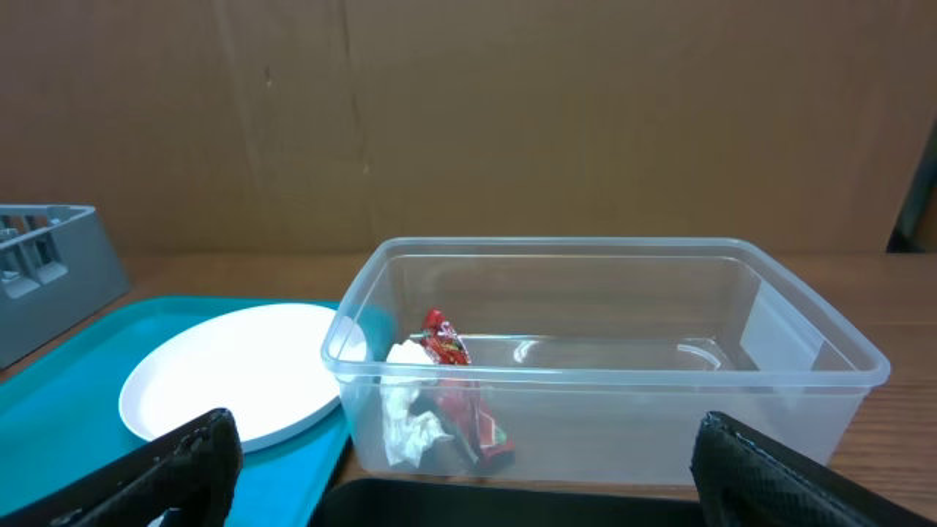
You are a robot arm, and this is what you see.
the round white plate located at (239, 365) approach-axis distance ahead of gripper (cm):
26
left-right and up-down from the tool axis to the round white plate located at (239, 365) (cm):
left 20 / down 18
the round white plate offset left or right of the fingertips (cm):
left 20
